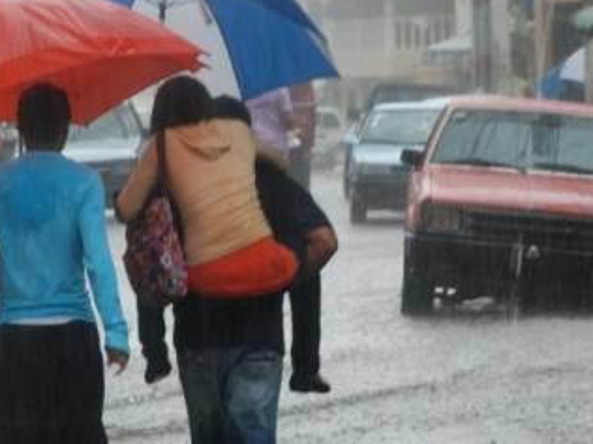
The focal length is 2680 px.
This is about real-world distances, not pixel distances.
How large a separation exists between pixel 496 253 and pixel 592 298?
3.04 ft

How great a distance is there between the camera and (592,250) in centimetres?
1913

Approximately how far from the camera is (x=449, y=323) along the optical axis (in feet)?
62.1

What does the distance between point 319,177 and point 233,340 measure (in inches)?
2186

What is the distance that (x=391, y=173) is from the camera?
34331 millimetres

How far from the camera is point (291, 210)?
9.52 m

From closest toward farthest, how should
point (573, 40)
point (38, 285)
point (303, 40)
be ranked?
point (38, 285) < point (303, 40) < point (573, 40)

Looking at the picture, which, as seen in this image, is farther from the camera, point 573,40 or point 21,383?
point 573,40

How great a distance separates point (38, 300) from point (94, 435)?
0.51 meters

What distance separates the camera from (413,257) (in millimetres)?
19240

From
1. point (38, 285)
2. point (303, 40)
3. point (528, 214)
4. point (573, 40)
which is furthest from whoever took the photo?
point (573, 40)

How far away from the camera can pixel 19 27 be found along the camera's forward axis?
9845 millimetres

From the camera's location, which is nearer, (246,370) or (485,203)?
(246,370)

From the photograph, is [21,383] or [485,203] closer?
[21,383]

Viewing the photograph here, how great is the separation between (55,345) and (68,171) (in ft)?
1.92

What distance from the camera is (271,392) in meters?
9.37

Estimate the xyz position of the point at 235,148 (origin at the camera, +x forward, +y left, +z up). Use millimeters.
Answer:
(9323, 212, 254)

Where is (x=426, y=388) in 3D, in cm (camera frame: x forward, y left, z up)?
(1478, -72, -92)

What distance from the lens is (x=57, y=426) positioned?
904cm

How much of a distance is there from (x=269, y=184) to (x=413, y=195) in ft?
33.5

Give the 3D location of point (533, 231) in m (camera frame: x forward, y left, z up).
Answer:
(19.07, -1.68, -0.07)

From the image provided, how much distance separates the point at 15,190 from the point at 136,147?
27.1 metres

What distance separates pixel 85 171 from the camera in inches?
357
